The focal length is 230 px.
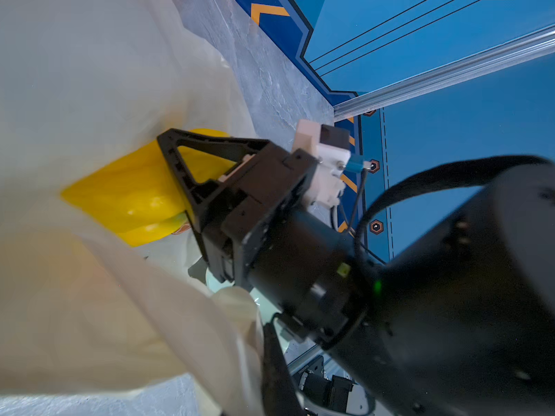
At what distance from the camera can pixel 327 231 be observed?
0.14m

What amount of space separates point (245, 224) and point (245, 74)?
17.94 inches

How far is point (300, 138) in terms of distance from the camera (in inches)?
7.47

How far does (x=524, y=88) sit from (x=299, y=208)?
2.724ft

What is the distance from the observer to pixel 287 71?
1.998ft

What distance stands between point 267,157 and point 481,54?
845 millimetres

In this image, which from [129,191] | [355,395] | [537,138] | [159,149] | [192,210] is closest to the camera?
[192,210]

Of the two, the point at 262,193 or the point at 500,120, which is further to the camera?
the point at 500,120

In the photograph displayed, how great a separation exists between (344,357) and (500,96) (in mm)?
849

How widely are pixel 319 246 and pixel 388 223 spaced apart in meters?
0.73

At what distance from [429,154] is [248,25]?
0.61 metres

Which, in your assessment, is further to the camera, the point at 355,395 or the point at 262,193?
the point at 355,395

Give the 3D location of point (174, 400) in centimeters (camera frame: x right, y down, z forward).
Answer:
(-13.9, 24.1, 30.9)

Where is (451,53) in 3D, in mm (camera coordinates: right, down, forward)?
(471, -393, 662)

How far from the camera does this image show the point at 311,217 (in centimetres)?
14.2

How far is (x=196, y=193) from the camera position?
122 mm

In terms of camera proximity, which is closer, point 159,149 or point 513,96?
point 159,149

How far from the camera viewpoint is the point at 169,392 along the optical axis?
0.997ft

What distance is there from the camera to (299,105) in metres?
0.65

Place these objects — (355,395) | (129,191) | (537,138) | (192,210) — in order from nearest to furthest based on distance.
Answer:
1. (192,210)
2. (129,191)
3. (355,395)
4. (537,138)

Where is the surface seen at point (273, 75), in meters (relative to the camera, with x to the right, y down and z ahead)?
(-0.012, -0.295, 0.552)

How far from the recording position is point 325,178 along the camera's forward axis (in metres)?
0.19

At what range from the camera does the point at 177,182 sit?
0.433ft
